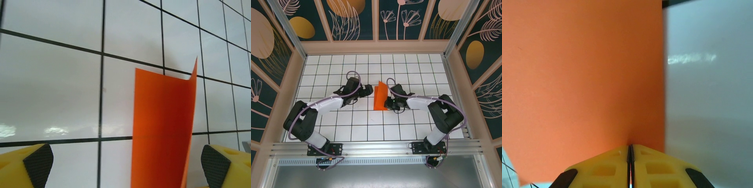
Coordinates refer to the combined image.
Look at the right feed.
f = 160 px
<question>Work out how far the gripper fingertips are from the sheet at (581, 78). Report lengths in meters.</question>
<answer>0.06 meters</answer>
